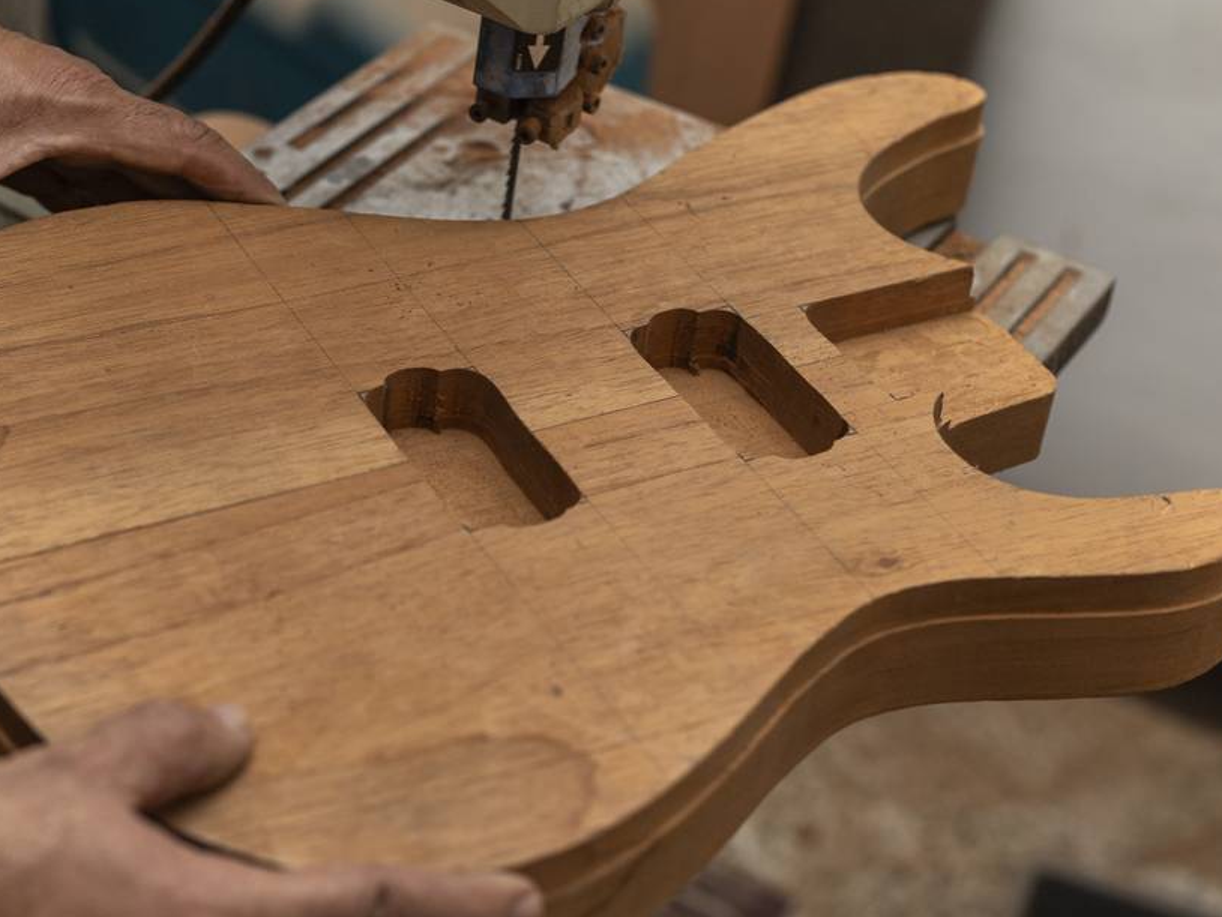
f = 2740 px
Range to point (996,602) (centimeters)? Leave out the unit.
76.0
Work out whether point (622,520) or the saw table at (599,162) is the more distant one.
saw table at (599,162)
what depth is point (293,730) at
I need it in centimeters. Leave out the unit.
68.7
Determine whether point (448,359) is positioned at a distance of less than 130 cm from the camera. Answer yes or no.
Yes.
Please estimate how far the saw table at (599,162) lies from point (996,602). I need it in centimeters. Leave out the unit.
29.6
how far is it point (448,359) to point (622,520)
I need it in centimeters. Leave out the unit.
8.3
